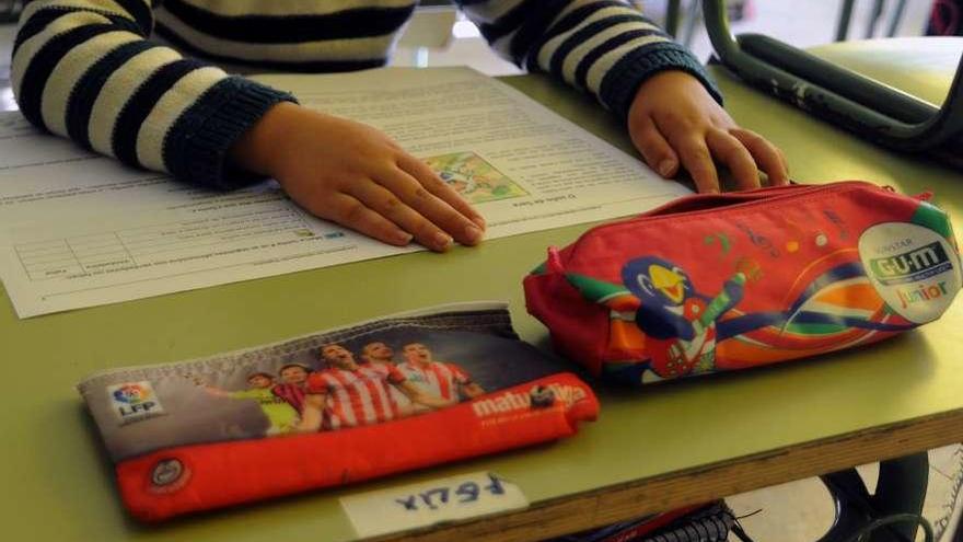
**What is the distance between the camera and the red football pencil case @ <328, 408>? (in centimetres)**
66.3 centimetres

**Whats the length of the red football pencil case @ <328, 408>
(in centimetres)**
19.7 centimetres

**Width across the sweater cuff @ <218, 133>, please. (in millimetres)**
68 millimetres

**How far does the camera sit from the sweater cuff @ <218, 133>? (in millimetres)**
894 millimetres

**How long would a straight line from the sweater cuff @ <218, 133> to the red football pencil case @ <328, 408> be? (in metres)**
0.278 metres

